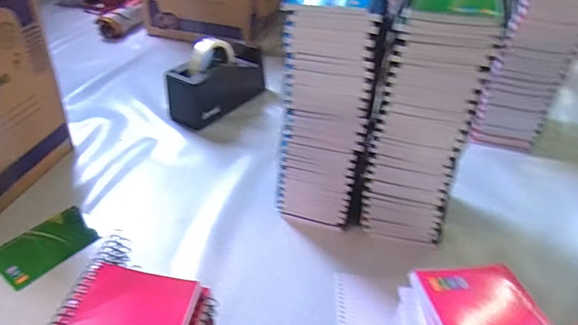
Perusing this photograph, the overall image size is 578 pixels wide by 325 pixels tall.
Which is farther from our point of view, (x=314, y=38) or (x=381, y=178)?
(x=381, y=178)

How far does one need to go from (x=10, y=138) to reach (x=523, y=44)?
718mm

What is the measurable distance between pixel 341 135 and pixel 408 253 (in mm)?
172

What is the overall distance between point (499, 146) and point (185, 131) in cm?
50.1

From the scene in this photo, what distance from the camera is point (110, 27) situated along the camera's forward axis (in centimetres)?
104.8

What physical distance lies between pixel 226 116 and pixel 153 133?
0.129m

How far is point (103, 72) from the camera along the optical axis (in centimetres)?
91.7

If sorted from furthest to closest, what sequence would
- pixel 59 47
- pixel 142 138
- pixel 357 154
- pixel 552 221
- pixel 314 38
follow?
1. pixel 59 47
2. pixel 142 138
3. pixel 552 221
4. pixel 357 154
5. pixel 314 38

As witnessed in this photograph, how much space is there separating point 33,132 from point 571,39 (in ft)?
2.442

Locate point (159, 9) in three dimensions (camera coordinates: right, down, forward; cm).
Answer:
(-30.0, -35.4, 104.3)

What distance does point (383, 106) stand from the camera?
509mm

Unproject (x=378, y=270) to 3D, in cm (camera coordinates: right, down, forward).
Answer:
(10.3, 12.6, 55.0)

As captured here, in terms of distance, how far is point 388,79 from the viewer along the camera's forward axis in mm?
487

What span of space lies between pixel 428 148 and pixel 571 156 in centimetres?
35.9

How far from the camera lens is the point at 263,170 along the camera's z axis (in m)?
0.689

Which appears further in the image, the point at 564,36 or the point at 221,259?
the point at 564,36

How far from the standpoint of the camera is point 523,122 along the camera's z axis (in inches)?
29.31

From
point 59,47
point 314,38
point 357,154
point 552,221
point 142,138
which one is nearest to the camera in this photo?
point 314,38

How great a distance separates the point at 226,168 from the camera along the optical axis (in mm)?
693

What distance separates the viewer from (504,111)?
74.6cm

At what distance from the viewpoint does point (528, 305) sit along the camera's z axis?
1.236 ft

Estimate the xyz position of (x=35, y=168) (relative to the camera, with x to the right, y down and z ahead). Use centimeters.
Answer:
(-37.0, 0.9, 63.0)
